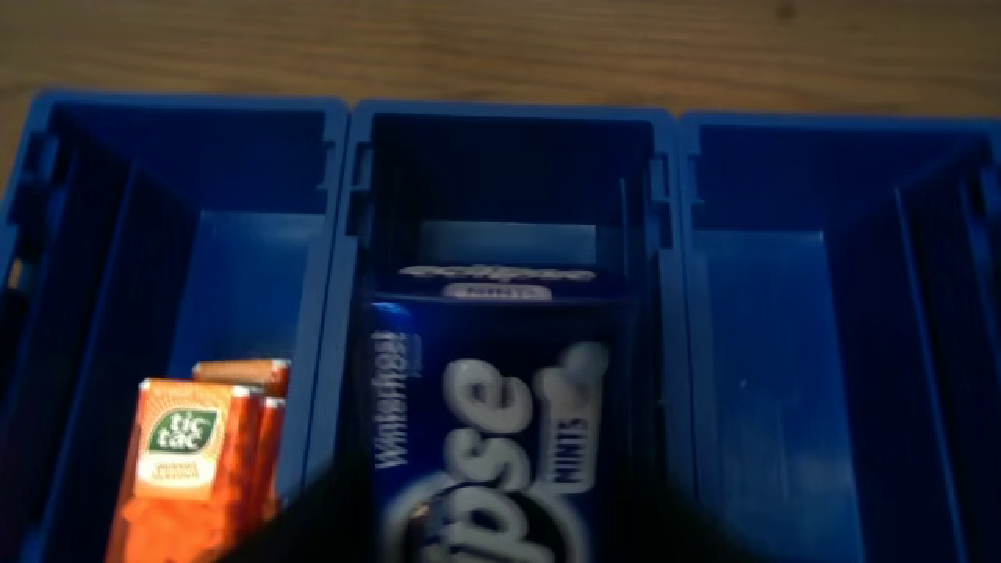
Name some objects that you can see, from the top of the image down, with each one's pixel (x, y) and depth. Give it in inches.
blue plastic bin: [817, 366], 8.3 in
orange tic tac box: [272, 374], 7.6 in
orange tic tac box: [186, 494], 6.4 in

